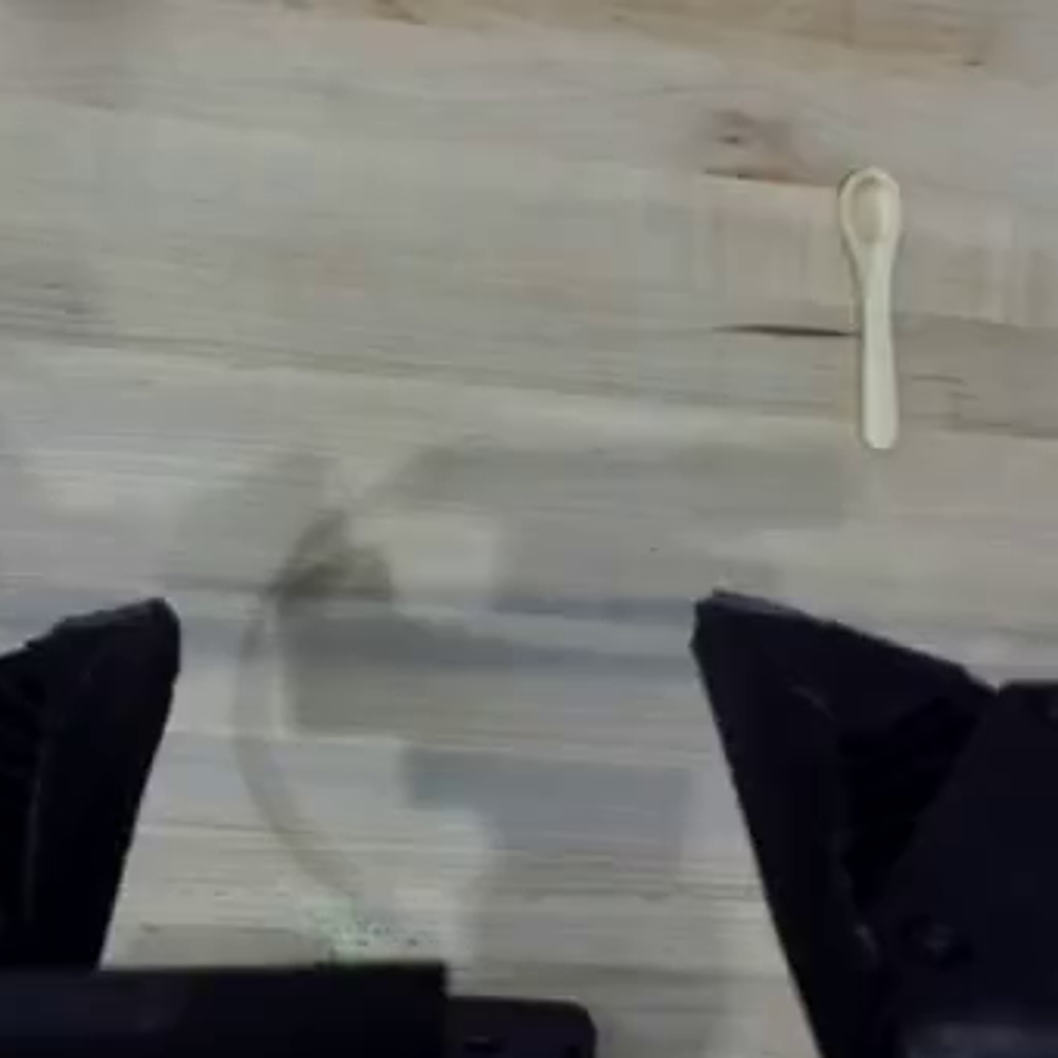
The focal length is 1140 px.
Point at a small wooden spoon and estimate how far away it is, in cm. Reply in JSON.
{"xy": [866, 200], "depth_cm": 45.3}
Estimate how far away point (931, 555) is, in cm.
46.2
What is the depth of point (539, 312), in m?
0.446
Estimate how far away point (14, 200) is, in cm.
43.0
